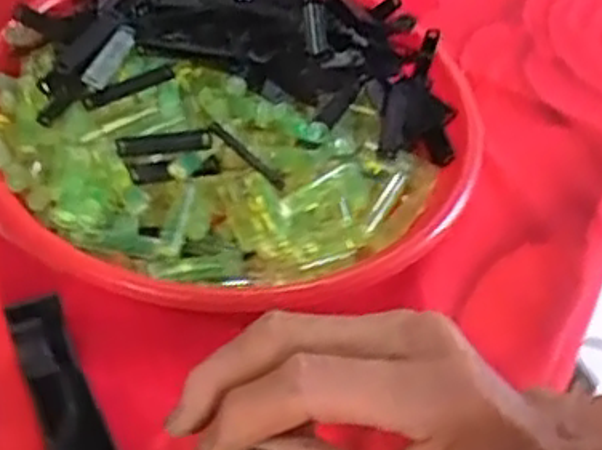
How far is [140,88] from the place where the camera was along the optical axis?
43.3 cm

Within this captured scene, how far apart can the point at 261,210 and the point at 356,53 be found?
10.9 cm

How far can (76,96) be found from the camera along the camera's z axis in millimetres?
429

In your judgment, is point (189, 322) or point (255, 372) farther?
point (189, 322)

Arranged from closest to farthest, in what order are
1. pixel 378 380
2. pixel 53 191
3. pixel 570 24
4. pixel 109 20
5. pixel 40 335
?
pixel 378 380
pixel 40 335
pixel 53 191
pixel 109 20
pixel 570 24

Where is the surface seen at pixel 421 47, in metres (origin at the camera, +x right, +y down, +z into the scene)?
(0.067, -0.099, 0.517)

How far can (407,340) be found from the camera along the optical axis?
0.284 m

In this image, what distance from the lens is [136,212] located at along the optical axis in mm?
419

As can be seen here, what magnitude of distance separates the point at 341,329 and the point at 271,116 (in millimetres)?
188

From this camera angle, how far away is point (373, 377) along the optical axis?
0.270 m

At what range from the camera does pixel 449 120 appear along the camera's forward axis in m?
0.483

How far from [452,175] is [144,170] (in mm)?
150

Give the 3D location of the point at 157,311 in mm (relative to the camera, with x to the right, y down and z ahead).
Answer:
(-60, 36, 376)

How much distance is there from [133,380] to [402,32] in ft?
0.843

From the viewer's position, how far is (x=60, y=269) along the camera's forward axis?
38.9cm

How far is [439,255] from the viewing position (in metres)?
0.426

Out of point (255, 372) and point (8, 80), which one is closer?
point (255, 372)

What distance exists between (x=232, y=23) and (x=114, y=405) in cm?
20.2

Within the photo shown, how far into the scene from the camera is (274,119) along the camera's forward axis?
0.454 metres

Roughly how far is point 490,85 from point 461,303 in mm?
172

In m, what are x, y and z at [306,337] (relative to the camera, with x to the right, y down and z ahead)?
(0.002, 0.035, 0.284)

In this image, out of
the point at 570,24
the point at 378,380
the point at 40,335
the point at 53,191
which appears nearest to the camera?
the point at 378,380

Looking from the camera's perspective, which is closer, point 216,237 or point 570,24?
point 216,237
